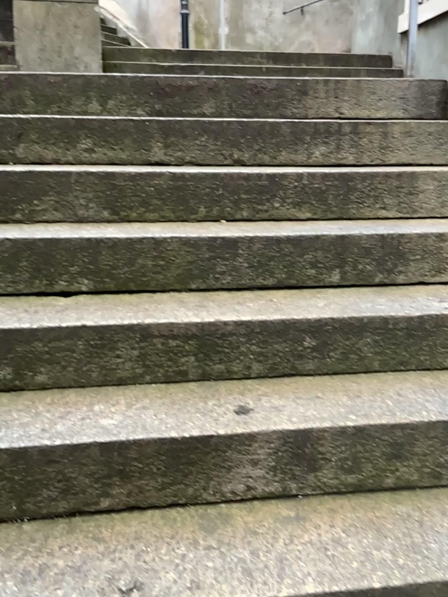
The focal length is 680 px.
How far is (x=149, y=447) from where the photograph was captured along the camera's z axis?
141 cm

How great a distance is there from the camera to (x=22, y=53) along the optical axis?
13.4 ft

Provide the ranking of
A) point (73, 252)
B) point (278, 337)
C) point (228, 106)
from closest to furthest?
1. point (278, 337)
2. point (73, 252)
3. point (228, 106)

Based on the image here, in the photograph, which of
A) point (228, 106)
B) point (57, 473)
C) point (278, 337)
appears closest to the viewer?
point (57, 473)

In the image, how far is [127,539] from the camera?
4.37 ft

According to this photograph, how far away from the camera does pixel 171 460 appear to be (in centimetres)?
142

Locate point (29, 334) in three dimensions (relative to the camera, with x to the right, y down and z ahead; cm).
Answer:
(-47, 9, 165)

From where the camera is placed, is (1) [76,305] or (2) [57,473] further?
(1) [76,305]

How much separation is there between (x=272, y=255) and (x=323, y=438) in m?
0.69

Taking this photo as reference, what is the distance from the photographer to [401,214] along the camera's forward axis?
2.22m

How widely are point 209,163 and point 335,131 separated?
0.58 metres

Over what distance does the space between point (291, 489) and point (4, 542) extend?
594 mm

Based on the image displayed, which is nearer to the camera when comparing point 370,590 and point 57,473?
point 370,590

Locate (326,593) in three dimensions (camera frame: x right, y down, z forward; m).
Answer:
(0.18, 0.52, 1.17)

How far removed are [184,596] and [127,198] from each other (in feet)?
4.45

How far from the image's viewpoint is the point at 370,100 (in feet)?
9.44

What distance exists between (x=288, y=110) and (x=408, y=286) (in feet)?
3.52

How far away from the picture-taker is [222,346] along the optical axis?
171 cm

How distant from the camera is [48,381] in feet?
5.42

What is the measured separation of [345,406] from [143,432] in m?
0.47

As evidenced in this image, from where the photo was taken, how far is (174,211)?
7.09 ft

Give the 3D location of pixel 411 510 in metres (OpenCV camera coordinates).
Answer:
(0.40, 0.45, 1.42)
